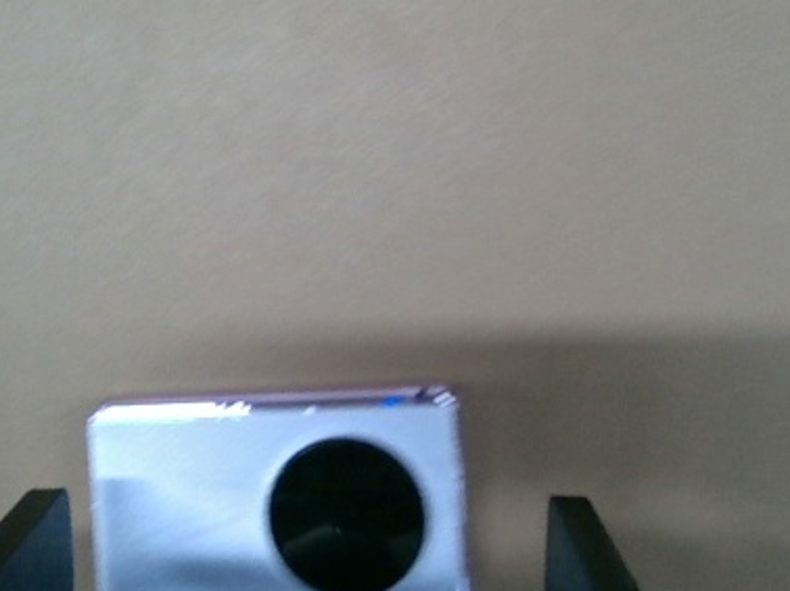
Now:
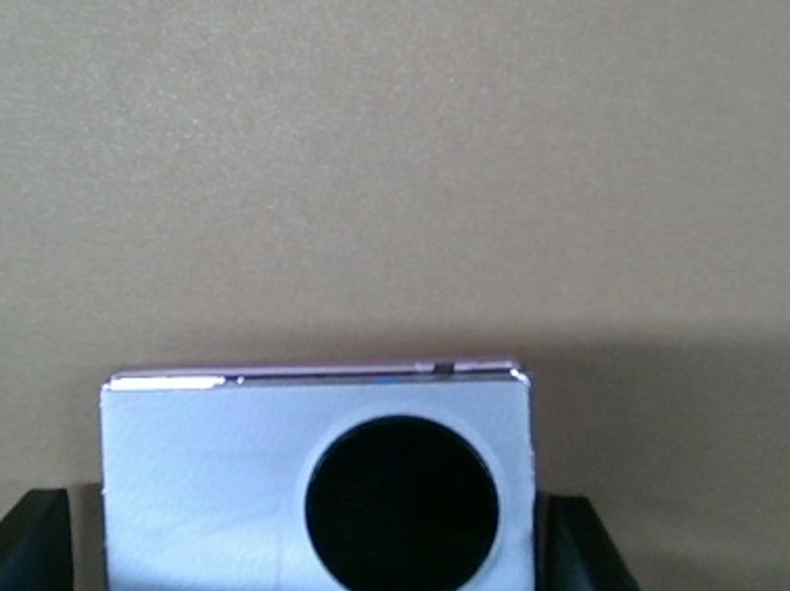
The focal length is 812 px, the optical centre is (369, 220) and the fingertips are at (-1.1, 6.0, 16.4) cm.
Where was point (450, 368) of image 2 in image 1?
[389, 396]
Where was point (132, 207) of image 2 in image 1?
[124, 224]
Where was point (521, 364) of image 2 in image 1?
[455, 388]
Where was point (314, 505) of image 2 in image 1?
[274, 513]
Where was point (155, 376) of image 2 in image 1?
[138, 405]
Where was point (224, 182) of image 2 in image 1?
[212, 198]
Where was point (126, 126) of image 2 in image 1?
[117, 143]
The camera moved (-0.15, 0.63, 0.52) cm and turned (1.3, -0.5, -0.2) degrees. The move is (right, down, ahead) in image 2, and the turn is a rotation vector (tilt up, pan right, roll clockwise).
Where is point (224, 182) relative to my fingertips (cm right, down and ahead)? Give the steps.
Same point in image 1: (212, 198)
Lens distortion: small
With the camera's turn undone = (212, 198) rotated by (-1.3, 0.5, 0.2) degrees = (219, 216)
Disparity in y = 216 − 182 = 34 px
Pixels from centre = 216 − 220 = -4 px
Depth = (focal length × move down − pixels from centre × move ahead) ÷ disparity = (812 × 0.63 − (-4) × 0.52) ÷ 34 = (511.56 − (-2.08)) ÷ 34 = 513.64 ÷ 34 = 15.1 cm
Right of the camera = (x − centre x) × depth ÷ focal length = (224 − 369) × 15.1 ÷ 812 = -2.7 cm
Down from the camera = (y − centre y) × depth ÷ focal length = (182 − 220) × 15.1 ÷ 812 = -0.7 cm
From the fingertips = (right, down, depth) − fingertips = (-2.7, -0.7, 15.1) − (-1.1, 6.0, 16.4) = (-1.6, -6.7, -1.3) cm
Would closing now pinch that exact spot? no
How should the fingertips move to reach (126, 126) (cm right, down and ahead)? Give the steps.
Same point in image 1: (117, 143)
Lens distortion: small
With the camera's turn undone = (117, 143) rotated by (-1.3, 0.5, 0.2) degrees = (125, 161)
Disparity in y = 161 − 126 = 35 px
Pixels from centre = 161 − 220 = -59 px
Depth = (focal length × move down − pixels from centre × move ahead) ÷ disparity = (812 × 0.63 − (-59) × 0.52) ÷ 35 = (511.56 − (-30.68)) ÷ 35 = 542.24 ÷ 35 = 15.5 cm
Right of the camera = (x − centre x) × depth ÷ focal length = (126 − 369) × 15.5 ÷ 812 = -4.6 cm
Down from the camera = (y − centre y) × depth ÷ focal length = (126 − 220) × 15.5 ÷ 812 = -1.8 cm
From the fingertips = (right, down, depth) − fingertips = (-4.6, -1.8, 15.5) − (-1.1, 6.0, 16.4) = (-3.5, -7.8, -0.9) cm
Would closing now pinch that exact spot? no
